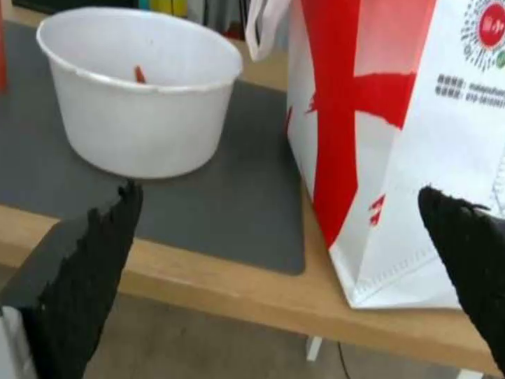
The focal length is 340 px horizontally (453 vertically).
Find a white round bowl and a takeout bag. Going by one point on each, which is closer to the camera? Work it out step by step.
White round bowl: at (139, 91), depth ≈ 31.3 cm
Takeout bag: at (436, 98), depth ≈ 24.3 cm
Comparison: 24.3 < 31.3
Closer: takeout bag
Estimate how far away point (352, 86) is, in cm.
27.0
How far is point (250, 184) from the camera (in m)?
0.420
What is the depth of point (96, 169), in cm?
38.0
